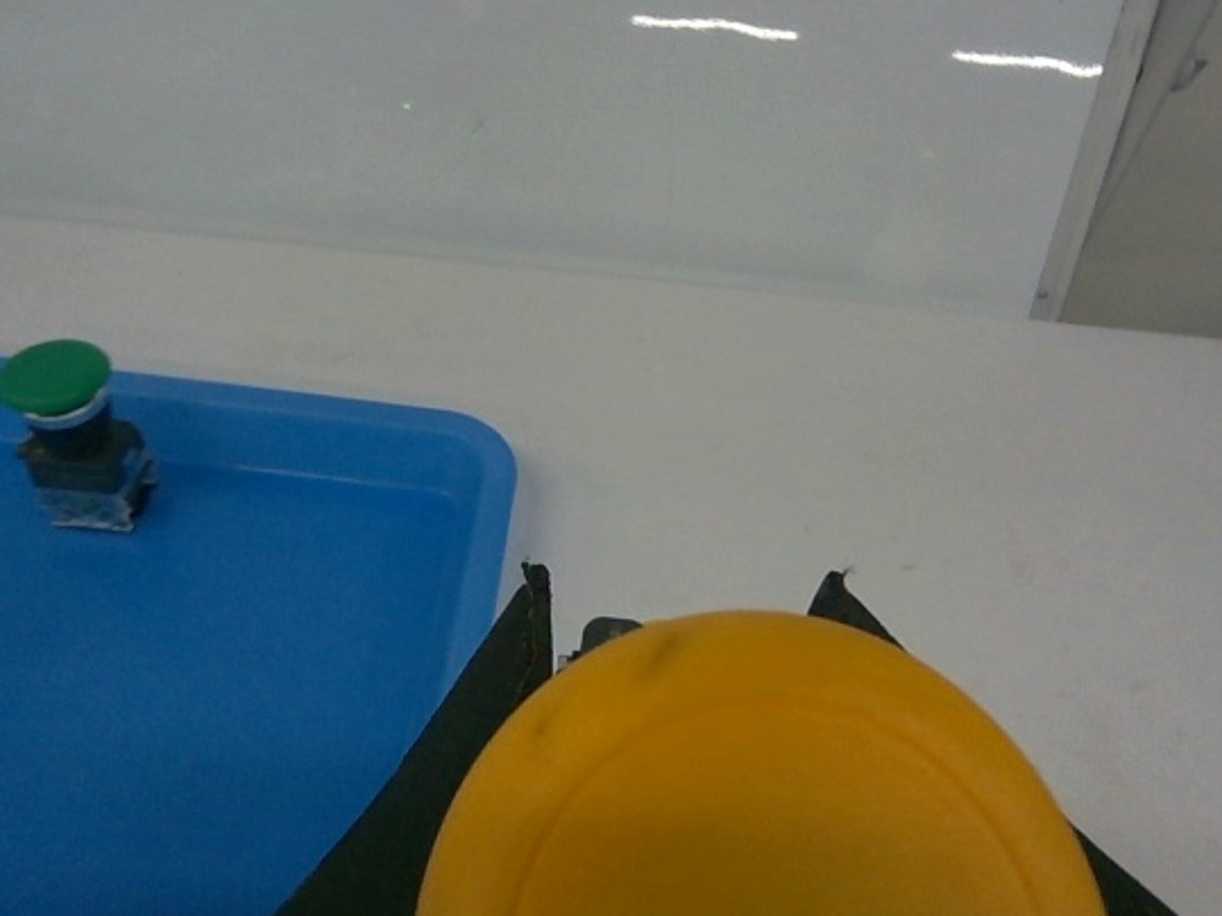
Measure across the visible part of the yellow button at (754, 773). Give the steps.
True size ≈ 4.2 cm
Opposite edges: (470, 773), (1037, 773)
Size in the image = 1037 - 470 = 567 px
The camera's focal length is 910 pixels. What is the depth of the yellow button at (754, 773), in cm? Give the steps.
Depth = focal length * true size / size in the image = 910 * 4.2 / 567 = 6.7 cm
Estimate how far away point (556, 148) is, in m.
0.535
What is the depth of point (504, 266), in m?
0.544
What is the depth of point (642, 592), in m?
0.373
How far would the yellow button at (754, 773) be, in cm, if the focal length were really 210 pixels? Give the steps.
Depth = focal length * true size / size in the image = 210 * 4.2 / 567 = 1.6 cm
